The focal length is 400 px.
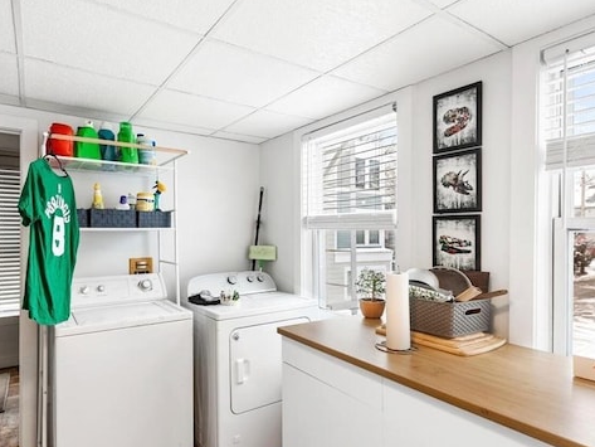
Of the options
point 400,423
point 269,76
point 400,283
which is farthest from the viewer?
point 269,76

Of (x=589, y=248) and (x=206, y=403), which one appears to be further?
(x=206, y=403)

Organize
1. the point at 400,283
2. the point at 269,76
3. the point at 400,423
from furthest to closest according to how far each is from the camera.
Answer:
the point at 269,76 → the point at 400,283 → the point at 400,423

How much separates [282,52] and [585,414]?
1609 millimetres

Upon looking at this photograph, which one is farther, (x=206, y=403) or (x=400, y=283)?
(x=206, y=403)

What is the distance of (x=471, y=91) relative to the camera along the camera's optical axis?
190 centimetres

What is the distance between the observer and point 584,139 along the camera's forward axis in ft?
5.15

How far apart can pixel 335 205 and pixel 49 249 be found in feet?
5.76

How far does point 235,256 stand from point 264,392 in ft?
3.85

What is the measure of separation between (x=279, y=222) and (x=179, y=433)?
5.34ft

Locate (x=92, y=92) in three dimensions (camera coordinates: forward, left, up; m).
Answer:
(2.16, 1.14, 0.73)

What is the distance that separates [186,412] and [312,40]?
82.8 inches

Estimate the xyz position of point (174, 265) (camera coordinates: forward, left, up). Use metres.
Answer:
(2.84, 0.89, -0.30)

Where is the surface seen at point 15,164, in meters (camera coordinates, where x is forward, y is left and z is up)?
(3.77, 2.76, 0.58)

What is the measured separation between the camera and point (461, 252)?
76.7 inches

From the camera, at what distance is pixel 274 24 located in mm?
1490

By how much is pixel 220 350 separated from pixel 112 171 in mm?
1410

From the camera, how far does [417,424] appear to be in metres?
1.28

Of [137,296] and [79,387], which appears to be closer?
[79,387]

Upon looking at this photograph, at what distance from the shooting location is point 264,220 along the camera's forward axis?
3.40m

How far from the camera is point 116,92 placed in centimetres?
217

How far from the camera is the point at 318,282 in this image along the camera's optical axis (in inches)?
118

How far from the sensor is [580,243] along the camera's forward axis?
65.2 inches
